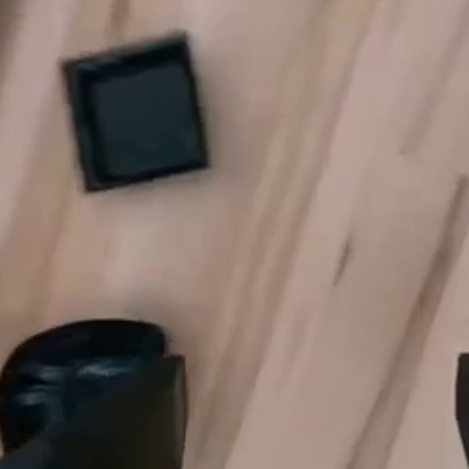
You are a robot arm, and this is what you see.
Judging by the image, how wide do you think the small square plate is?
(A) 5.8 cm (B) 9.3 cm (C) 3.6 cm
(A)
